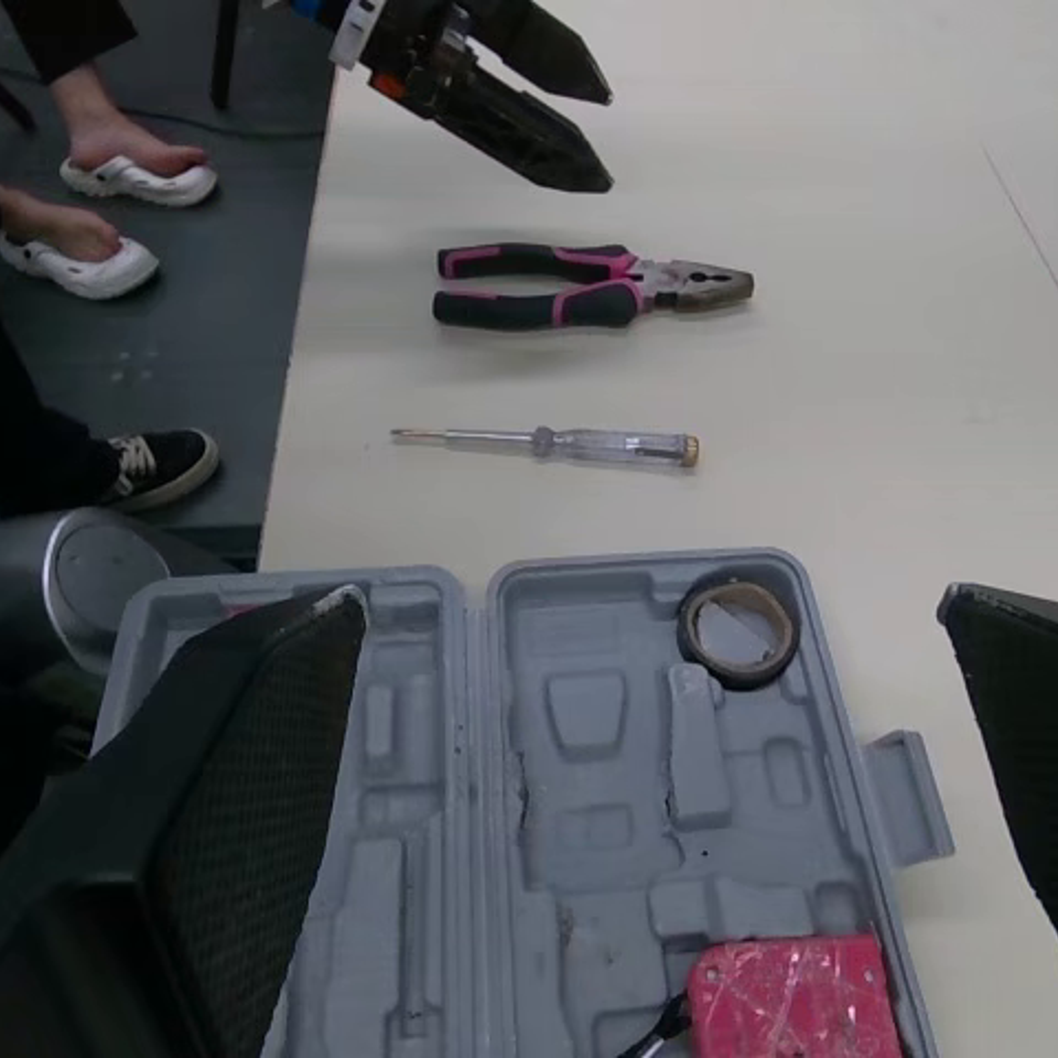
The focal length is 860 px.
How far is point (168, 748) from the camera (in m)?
0.063
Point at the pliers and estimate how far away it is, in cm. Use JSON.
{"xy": [627, 285], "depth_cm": 41.0}
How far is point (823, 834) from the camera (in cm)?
28.3
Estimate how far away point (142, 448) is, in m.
1.152
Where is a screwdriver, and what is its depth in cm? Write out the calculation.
Position in the image: (602, 446)
Endpoints: (393, 432), (696, 451)
Size in the image = sqrt((696 - 393)^2 + (451 - 432)^2) = 304 px
Actual size ≈ 13.2 cm
Depth = focal length * actual size / size in the image = 860 * 13.2 / 304 = 37.3 cm
